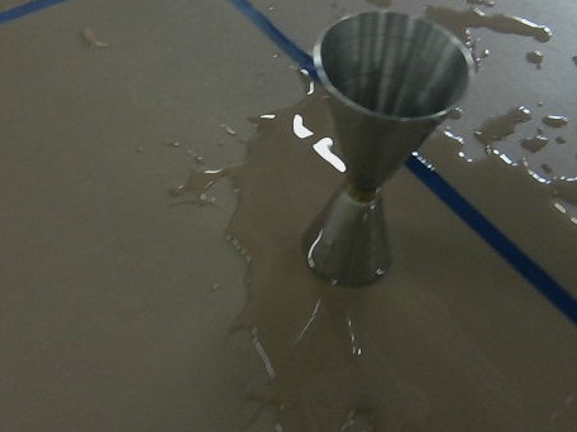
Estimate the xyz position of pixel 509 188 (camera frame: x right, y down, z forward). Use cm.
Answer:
(11.2, -1.4, 29.6)

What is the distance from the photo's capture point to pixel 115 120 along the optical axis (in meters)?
0.308

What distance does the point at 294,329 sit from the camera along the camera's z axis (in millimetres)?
251

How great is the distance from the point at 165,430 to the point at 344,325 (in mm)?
83

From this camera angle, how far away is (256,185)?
0.290 m

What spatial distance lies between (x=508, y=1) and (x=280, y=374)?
11.39 inches

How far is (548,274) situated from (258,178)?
14.5 cm

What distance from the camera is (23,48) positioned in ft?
1.092

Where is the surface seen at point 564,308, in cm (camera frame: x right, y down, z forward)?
(12.4, 4.2, 26.2)

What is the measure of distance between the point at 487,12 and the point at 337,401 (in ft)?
0.888

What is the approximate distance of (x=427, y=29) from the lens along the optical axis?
8.09 inches

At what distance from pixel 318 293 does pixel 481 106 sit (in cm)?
15.1

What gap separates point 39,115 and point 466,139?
0.224m

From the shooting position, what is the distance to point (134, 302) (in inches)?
9.99

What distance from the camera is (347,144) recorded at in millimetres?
217

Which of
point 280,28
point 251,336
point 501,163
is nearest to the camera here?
point 251,336

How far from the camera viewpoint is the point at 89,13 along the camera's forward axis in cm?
35.2

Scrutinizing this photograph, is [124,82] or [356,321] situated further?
[124,82]

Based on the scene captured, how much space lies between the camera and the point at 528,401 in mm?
238

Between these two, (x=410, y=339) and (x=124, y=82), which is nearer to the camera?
(x=410, y=339)

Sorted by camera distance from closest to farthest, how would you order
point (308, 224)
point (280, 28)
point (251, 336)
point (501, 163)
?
1. point (251, 336)
2. point (308, 224)
3. point (501, 163)
4. point (280, 28)

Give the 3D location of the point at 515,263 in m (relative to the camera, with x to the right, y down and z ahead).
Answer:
(0.106, 0.022, 0.273)
